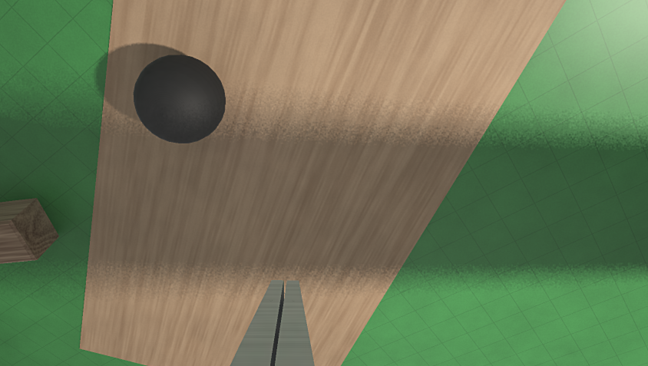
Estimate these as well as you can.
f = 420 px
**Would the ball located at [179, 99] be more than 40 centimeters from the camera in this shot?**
No.

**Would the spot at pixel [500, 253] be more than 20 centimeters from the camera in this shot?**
Yes.

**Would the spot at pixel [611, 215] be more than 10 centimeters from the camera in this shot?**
Yes.

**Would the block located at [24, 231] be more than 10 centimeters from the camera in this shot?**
Yes.

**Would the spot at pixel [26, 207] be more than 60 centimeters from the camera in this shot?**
No.

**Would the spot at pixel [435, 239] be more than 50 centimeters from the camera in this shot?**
No.

